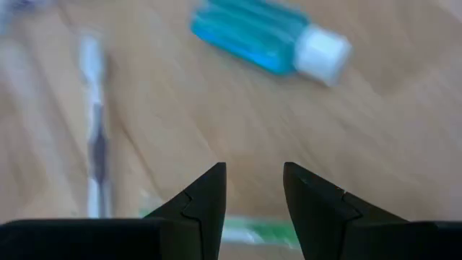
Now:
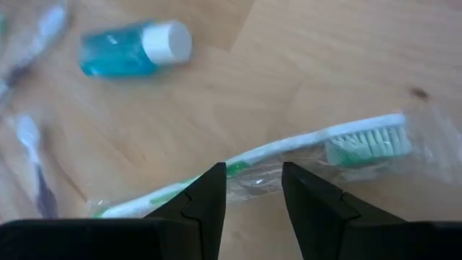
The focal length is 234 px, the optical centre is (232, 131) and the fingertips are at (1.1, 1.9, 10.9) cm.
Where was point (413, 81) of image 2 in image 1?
out of view
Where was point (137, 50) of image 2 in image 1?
[284, 46]
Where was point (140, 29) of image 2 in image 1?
[298, 26]
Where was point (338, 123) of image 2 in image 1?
out of view
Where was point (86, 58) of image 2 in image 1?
[205, 19]
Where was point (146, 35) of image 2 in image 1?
[313, 38]
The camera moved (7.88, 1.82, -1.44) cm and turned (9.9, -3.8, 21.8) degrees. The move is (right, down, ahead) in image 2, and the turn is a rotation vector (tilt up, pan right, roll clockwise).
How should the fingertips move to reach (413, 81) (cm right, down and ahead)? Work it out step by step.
Same point in image 1: out of view, so can't triangulate
Estimated depth: about 9.1 cm
Right of the camera = (x - centre x) * depth / focal length = (413 - 232) * 9.1 / 234 = 7.0 cm
Down from the camera = (y - centre y) * depth / focal length = (81 - 131) * 9.1 / 234 = -1.9 cm
Offset = (right, down, depth) - fingertips = (7.0, -1.9, 9.1) - (1.1, 1.9, 10.9) = (5.9, -3.8, -1.8) cm
Is that point where the fingertips would close? no
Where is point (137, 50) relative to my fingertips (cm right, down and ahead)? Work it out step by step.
Same point in image 1: (284, 46)
Lens distortion: small
Corrected for the turn = (284, 46) rotated by (-9.9, 3.8, -21.8) degrees = (270, 73)
Shift in x = 270 - 137 = 133 px
Pixels from centre = 270 - 232 = 38 px
Depth = (focal length * move right - pixels from centre * move ahead) / shift = (234 * 7.88 - 38 * (-1.44)) / 133 = (1843.92 - (-54.72)) / 133 = 1898.64 / 133 = 14.3 cm
Right of the camera = (x - centre x) * depth / focal length = (137 - 232) * 14.3 / 234 = -5.8 cm
Down from the camera = (y - centre y) * depth / focal length = (50 - 131) * 14.3 / 234 = -5.0 cm
Offset = (right, down, depth) - fingertips = (-5.8, -5.0, 14.3) - (1.1, 1.9, 10.9) = (-6.9, -6.9, 3.4) cm
Is that point where the fingertips would close? no
